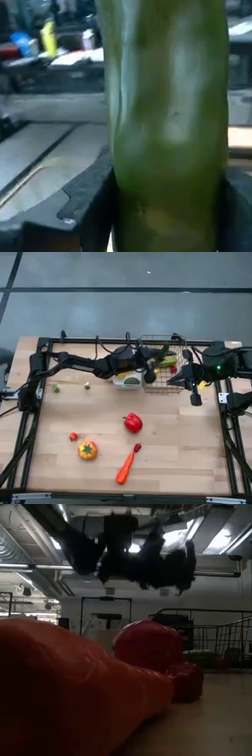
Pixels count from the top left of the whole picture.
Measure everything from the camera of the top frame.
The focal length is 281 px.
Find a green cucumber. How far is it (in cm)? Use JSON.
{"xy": [166, 88], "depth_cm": 7.5}
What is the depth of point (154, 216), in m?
0.079
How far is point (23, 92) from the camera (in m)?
3.739
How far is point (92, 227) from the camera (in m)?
0.066
